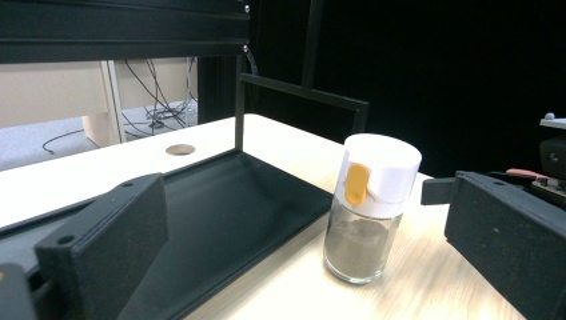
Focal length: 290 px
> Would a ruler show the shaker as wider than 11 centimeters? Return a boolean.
False
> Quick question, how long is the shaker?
About 13.3 centimeters.
